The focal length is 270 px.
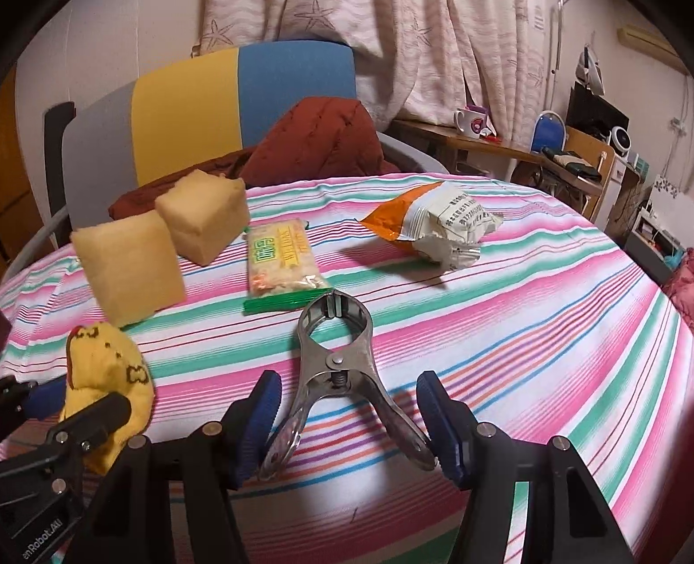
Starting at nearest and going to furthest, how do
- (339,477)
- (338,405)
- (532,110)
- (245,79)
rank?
(339,477) < (338,405) < (245,79) < (532,110)

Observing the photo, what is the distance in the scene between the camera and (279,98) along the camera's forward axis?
0.692m

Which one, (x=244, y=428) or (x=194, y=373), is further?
(x=194, y=373)

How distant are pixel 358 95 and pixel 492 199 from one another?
734 mm

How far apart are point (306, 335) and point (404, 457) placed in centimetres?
7.7

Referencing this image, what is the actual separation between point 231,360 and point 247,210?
16.5cm

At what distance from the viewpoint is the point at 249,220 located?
0.910ft

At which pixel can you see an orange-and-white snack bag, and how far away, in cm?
[438,226], 18.2 cm

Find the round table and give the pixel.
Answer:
[548, 325]

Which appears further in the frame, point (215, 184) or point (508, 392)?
point (215, 184)

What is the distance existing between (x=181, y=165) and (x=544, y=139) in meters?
1.874

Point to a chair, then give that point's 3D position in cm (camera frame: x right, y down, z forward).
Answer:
[243,103], at (-31.4, -55.8, 66.5)

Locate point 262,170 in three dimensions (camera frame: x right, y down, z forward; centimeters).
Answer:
(-12.0, -16.1, 35.4)

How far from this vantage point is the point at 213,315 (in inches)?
6.81

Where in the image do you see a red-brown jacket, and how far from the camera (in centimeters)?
(323, 142), 37.3 centimeters

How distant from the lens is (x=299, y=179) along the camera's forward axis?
382 mm

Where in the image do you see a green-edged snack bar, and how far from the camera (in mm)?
[280, 262], 191 mm

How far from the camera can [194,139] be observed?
667 mm

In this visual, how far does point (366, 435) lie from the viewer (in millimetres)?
114

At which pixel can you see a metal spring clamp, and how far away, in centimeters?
[338,351], 12.6 centimeters

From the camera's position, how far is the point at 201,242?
0.666ft

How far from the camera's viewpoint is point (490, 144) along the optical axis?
28.21 inches

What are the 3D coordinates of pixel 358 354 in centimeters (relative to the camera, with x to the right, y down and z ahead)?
(0.6, 3.4, 12.4)
